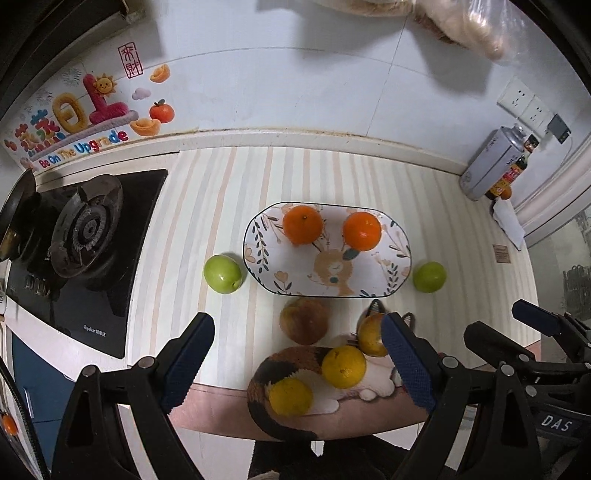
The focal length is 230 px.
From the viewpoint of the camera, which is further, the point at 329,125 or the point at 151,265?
the point at 329,125

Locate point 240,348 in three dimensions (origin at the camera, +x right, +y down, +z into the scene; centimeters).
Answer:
(-8.3, 16.3, 31.1)

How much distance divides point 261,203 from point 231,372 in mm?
297

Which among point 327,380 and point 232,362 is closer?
point 327,380

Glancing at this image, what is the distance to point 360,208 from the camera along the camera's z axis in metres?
0.394

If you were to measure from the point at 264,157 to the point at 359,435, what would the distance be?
558 millimetres

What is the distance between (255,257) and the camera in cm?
35.6

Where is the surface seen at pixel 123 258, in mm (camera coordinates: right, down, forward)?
(-335, 31, 352)

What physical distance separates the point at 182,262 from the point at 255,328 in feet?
0.554

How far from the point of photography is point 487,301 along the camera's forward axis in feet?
1.170

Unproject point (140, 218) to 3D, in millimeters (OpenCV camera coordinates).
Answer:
(-317, -49, 392)

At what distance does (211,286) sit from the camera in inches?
12.36

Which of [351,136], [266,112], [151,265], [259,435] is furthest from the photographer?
[351,136]

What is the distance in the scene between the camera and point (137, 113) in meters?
0.363

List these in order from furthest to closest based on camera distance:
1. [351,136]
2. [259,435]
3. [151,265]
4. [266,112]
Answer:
[351,136] > [266,112] > [151,265] > [259,435]

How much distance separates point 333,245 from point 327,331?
14.3 cm

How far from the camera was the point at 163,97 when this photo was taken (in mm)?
343

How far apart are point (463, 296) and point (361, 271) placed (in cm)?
23.9

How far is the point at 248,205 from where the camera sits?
0.416 m

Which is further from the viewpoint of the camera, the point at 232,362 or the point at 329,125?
the point at 329,125

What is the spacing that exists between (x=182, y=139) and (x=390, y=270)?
516 millimetres

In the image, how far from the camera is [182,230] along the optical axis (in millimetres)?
388

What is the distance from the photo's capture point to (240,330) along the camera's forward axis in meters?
0.322
